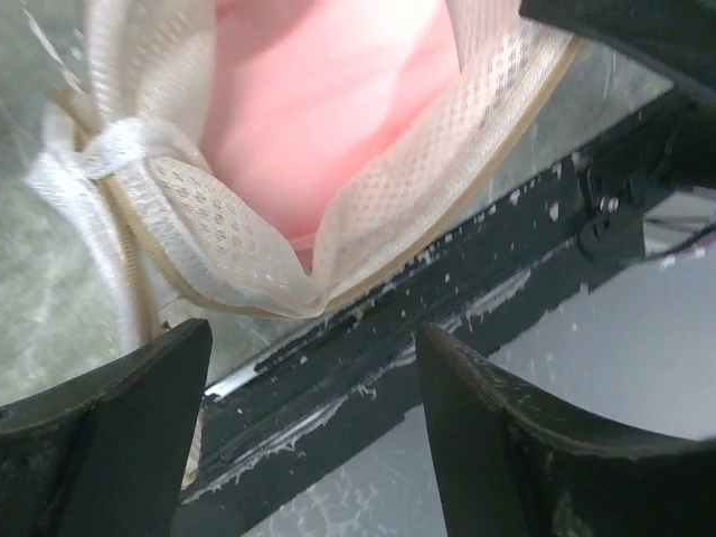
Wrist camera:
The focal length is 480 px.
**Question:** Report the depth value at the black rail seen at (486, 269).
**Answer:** 364 millimetres.

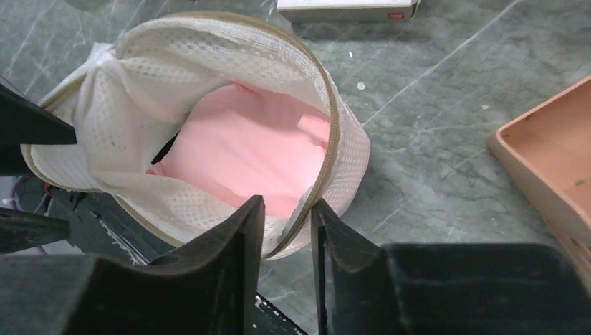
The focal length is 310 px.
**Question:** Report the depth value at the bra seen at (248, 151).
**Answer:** 222 millimetres.

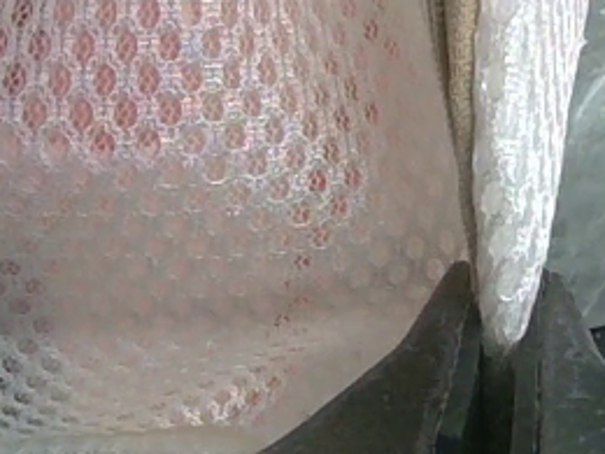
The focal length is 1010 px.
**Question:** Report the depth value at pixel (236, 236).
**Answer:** 160 millimetres.

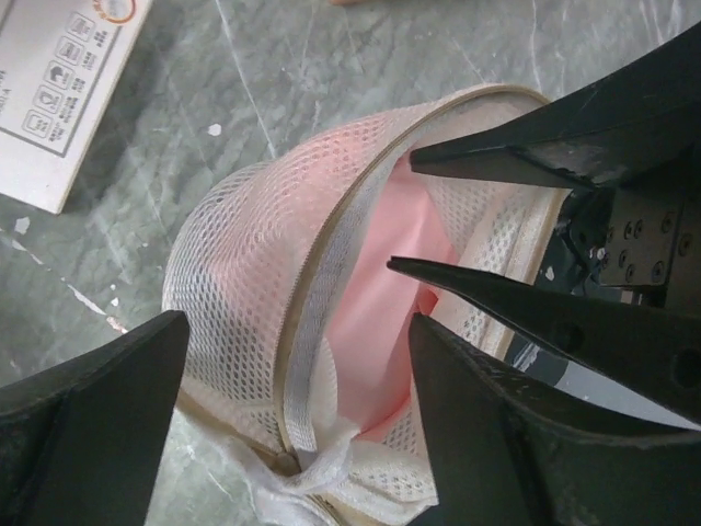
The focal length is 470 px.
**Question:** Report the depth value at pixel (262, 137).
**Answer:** 278 millimetres.

